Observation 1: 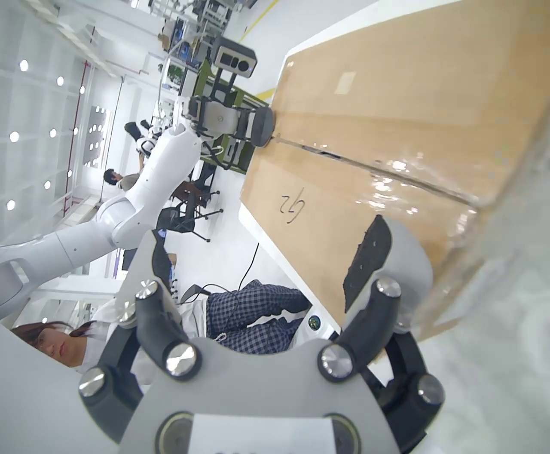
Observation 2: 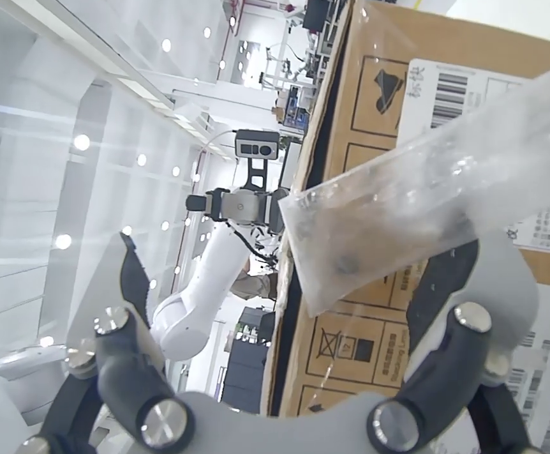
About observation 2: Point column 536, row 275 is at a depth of 0.12 meters.
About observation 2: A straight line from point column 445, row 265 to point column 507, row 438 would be 0.05 meters long.
